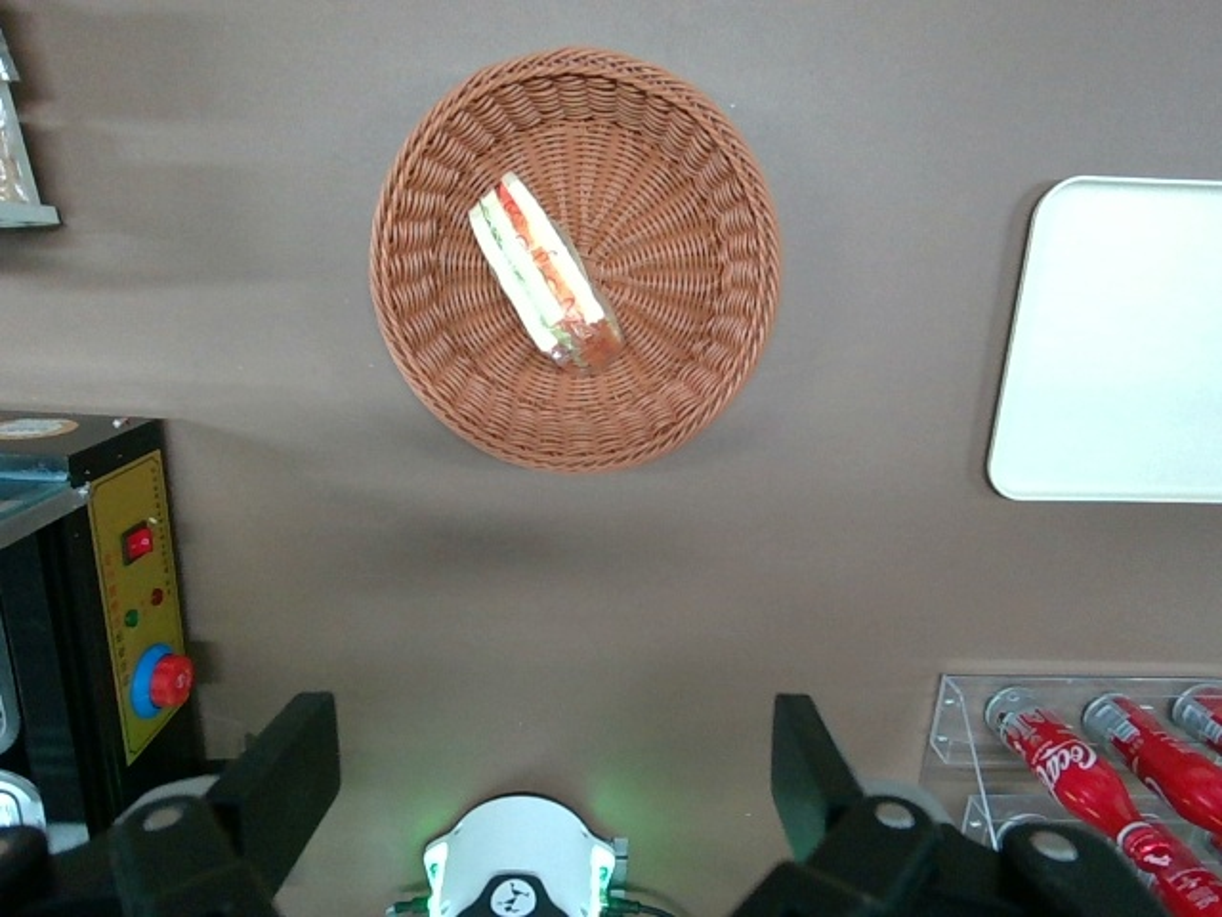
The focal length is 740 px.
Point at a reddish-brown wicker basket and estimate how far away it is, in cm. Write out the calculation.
Pixel: (625, 153)
Edge pixels: (574, 48), (574, 470)
Size in the image = 470 - 48 = 422 px
Physical size ≈ 29.4 cm
Distance from the camera = focal length * physical size / size in the image = 740 * 29.4 / 422 = 51.6 cm
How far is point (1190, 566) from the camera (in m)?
0.688
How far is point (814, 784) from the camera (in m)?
0.115
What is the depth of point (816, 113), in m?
0.559
